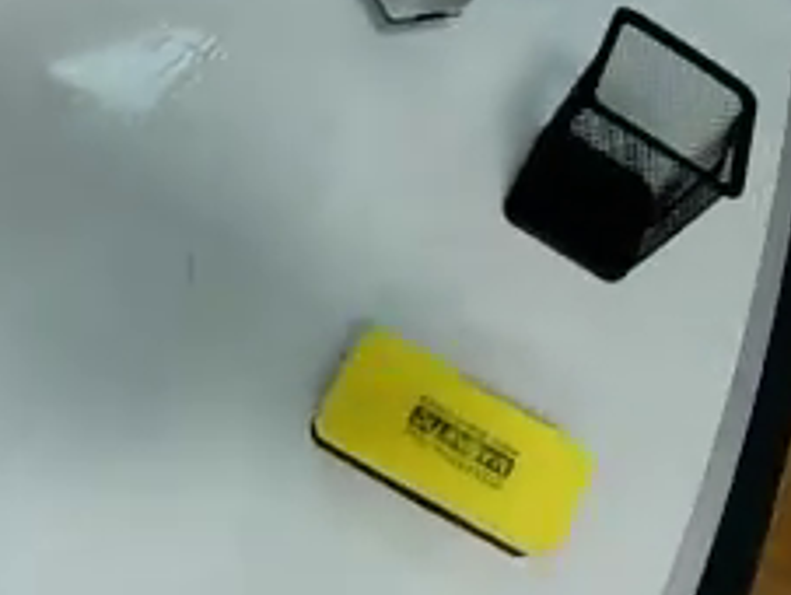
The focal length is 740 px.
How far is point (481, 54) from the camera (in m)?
0.392
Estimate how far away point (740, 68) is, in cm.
45.2
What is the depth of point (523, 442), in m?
0.290
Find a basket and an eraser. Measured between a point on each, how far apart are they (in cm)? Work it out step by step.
Basket: pixel (635, 138), depth ≈ 26.8 cm
Eraser: pixel (453, 439), depth ≈ 28.5 cm
Offset across the image ≈ 13.8 cm
Depth offset = 28.5 - 26.8 = 1.7 cm
Distance = sqrt(offset across the image^2 + depth offset^2) = sqrt(13.8^2 + 1.7^2) = 13.9 cm
